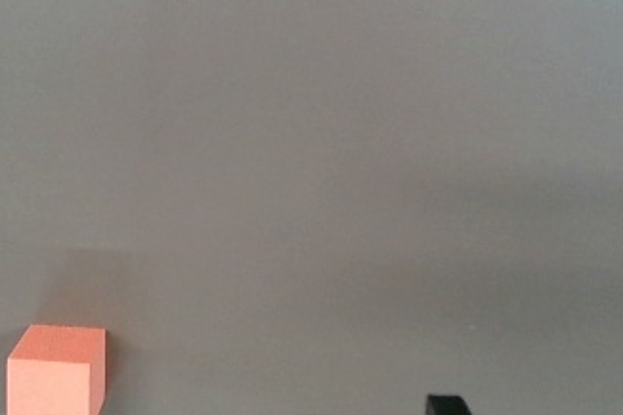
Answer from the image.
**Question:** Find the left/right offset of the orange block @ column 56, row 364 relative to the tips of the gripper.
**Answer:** left 0.136 metres

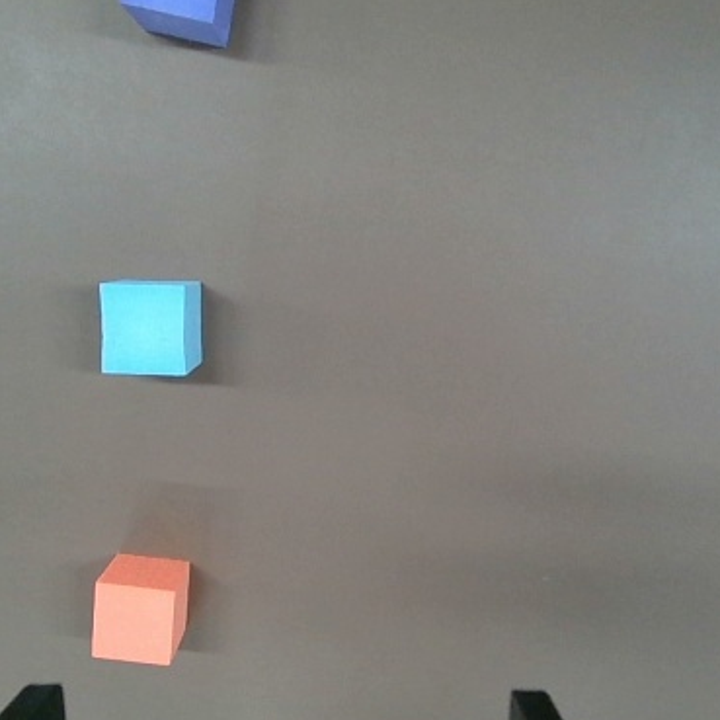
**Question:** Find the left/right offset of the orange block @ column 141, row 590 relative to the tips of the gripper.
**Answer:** left 0.138 metres

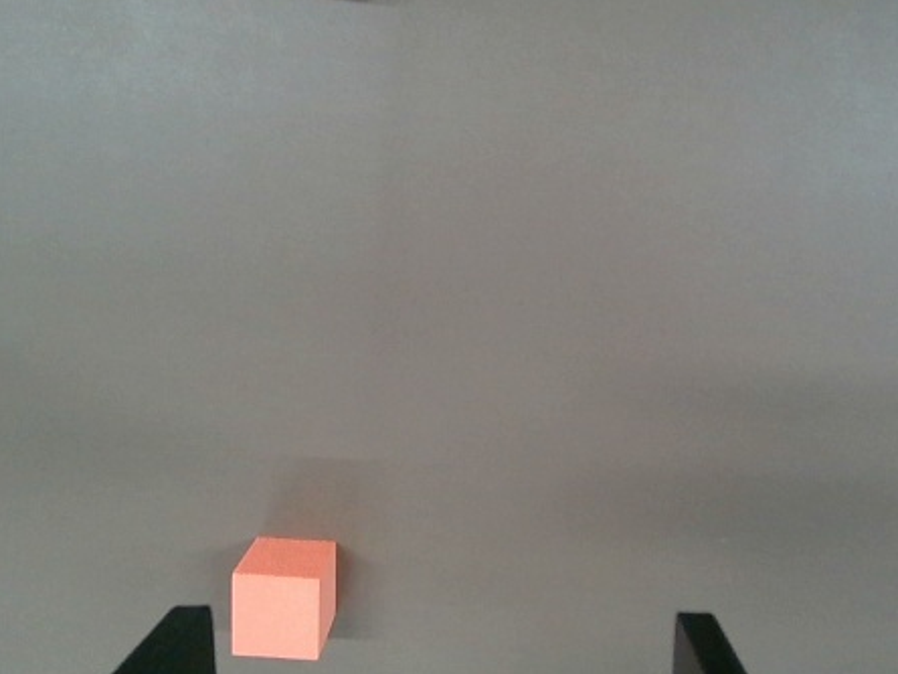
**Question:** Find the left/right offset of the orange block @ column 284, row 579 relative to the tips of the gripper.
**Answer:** left 0.136 metres

